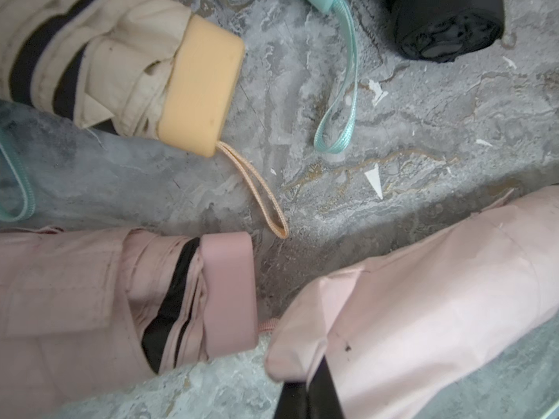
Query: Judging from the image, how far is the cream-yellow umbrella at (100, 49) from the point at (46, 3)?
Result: 1.7 cm
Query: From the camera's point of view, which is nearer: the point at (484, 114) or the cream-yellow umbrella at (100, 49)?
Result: the cream-yellow umbrella at (100, 49)
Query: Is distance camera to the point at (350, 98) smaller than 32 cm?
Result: yep
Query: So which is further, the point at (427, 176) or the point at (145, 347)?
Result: the point at (427, 176)
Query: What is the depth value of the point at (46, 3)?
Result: 9.3 cm
